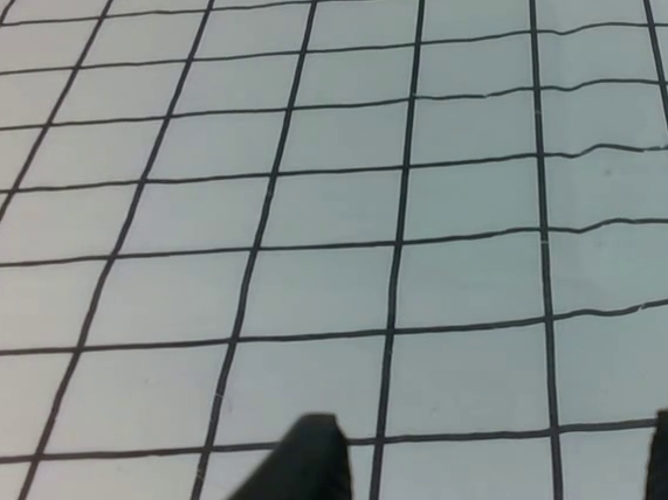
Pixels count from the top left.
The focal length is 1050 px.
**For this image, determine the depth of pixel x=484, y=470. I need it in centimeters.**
27.1

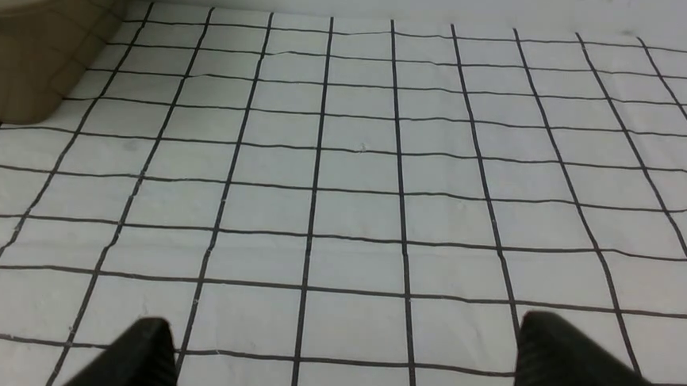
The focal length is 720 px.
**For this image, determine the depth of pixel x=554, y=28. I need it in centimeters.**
57.1

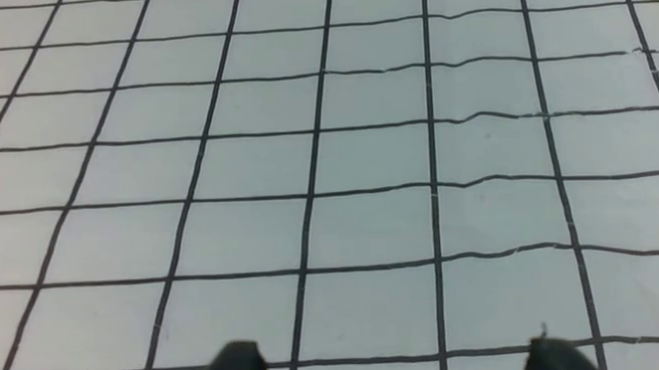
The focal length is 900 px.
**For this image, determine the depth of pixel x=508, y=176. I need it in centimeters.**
33.1

